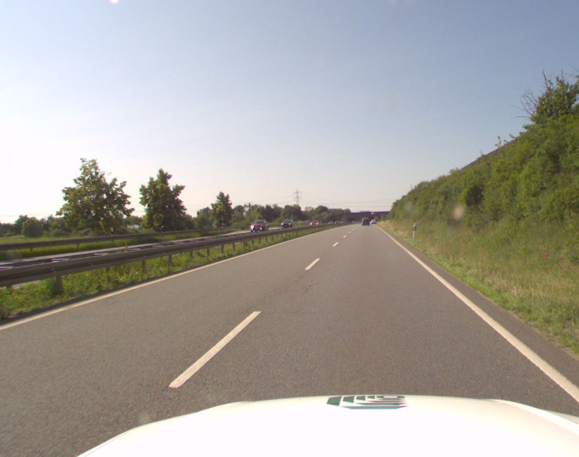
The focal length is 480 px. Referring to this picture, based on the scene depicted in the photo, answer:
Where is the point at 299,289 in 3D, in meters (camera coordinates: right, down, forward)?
(0.28, 1.28, 10.24)

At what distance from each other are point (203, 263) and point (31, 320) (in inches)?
401

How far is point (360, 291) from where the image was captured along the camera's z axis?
9682 millimetres

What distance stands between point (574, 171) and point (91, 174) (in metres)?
36.6

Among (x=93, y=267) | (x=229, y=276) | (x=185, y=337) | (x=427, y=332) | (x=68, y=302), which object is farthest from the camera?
(x=229, y=276)

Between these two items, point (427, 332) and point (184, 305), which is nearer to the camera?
point (427, 332)

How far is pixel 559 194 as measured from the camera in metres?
13.0

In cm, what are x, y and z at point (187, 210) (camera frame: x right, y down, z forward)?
(-1102, -209, 5660)

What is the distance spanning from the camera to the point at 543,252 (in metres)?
14.1

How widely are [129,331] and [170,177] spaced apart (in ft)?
166

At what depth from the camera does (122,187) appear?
1668 inches

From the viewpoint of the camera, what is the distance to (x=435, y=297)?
8640 millimetres

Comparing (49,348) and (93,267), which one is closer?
(49,348)

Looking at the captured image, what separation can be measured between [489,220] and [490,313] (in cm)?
1805

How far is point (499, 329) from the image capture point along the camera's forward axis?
19.7ft

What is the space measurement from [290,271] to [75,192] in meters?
31.5

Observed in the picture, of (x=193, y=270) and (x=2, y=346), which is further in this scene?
(x=193, y=270)

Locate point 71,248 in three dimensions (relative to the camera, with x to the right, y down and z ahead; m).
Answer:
(-12.42, 1.14, 30.33)

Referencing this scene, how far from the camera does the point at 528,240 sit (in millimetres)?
16165

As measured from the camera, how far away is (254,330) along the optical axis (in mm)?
6731

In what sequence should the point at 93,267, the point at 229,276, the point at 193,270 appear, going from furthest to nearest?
the point at 193,270, the point at 229,276, the point at 93,267

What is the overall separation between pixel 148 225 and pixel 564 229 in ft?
157

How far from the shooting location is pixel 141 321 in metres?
7.70
